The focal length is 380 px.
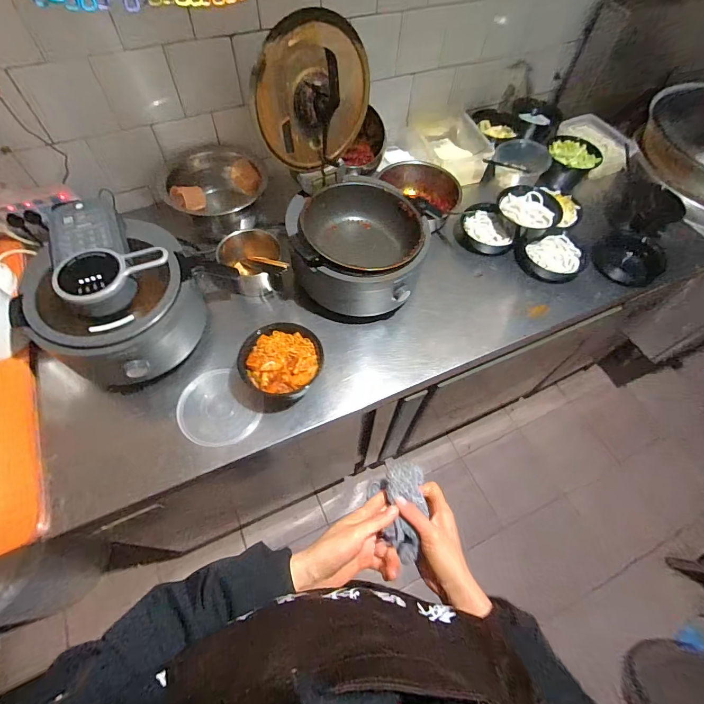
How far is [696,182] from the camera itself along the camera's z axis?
4.299 ft

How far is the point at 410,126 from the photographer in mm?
1311

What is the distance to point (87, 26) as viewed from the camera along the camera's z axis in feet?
2.580

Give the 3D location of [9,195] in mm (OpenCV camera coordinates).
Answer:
(-836, -383, 922)

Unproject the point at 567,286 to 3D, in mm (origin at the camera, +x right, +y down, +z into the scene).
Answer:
(639, -194, 1121)

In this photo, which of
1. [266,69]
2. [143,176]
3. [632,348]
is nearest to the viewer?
[266,69]

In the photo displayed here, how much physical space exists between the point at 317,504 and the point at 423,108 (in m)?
1.518

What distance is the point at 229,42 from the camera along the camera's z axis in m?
0.904

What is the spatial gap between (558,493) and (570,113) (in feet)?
5.413

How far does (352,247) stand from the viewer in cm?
94.7

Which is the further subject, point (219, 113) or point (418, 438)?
point (418, 438)

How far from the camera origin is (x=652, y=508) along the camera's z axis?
5.414ft

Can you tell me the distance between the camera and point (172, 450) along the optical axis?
777 millimetres

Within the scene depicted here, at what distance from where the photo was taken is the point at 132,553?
137.0 centimetres

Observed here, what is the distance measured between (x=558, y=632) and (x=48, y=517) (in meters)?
2.286

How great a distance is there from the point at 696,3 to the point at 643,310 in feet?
3.452

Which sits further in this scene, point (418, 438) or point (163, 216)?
point (418, 438)

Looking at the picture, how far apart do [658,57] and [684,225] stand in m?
0.644

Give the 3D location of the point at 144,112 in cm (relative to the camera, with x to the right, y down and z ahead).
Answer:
(-52.4, -60.4, 95.2)

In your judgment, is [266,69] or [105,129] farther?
[105,129]

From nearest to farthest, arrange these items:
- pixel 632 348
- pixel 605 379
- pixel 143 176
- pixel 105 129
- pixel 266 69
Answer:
pixel 266 69
pixel 105 129
pixel 143 176
pixel 632 348
pixel 605 379

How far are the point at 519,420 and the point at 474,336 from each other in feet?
3.020

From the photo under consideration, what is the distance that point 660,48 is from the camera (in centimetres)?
137.8
